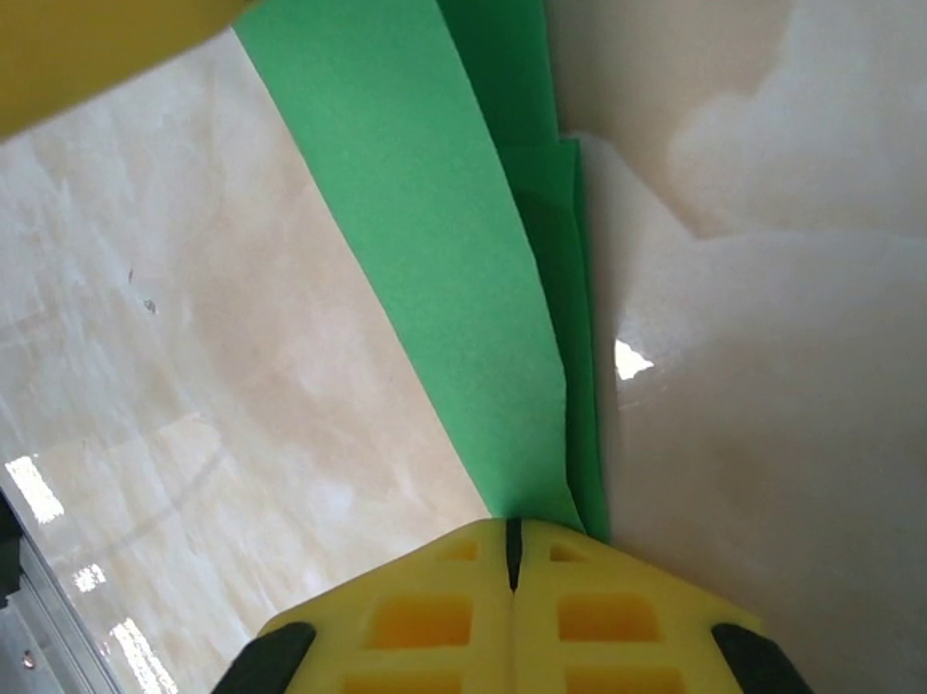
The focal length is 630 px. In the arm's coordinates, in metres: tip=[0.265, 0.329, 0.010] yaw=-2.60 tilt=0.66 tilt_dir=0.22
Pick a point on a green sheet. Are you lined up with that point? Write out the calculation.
Green sheet: pixel (350, 48)
Going straight down, the gripper lands at: (527, 546)
Offset right in the picture ≈ -0.016 m
Offset up in the picture ≈ 0.070 m
Picture right, in the arm's axes = (cos(yaw), sin(yaw)) = (cos(-2.60), sin(-2.60)) = (-0.857, -0.516)
Picture up, in the arm's axes = (-sin(yaw), cos(yaw)) = (0.516, -0.857)
Move = offset right · picture right + offset up · picture up = -0.016 · (-0.857, -0.516) + 0.070 · (0.516, -0.857) = (0.050, -0.052) m
Target = tip + move = (0.265, 0.329) + (0.050, -0.052) = (0.315, 0.277) m
Length of the move = √(0.050² + (-0.052)²) = 0.072 m
Lined up (within 0.02 m)? 0.072 ≥ 0.02, so no
